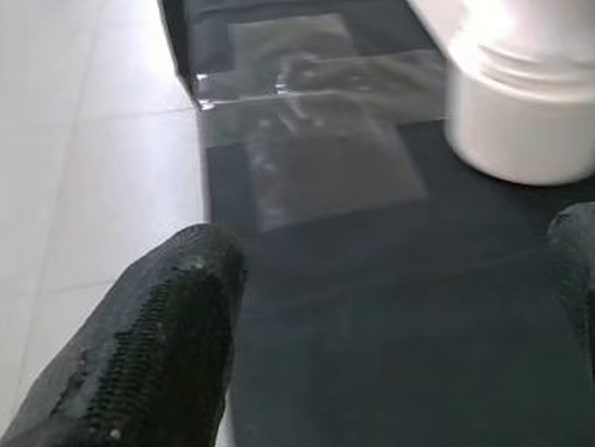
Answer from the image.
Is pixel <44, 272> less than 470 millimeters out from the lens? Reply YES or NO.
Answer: NO.
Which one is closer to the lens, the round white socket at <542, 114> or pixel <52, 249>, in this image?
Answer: The round white socket at <542, 114>.
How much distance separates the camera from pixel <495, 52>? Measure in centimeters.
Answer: 20.6 centimeters.
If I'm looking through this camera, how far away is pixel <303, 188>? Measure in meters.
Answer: 0.239 meters.
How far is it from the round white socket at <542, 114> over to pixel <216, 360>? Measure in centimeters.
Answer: 16.0 centimeters.
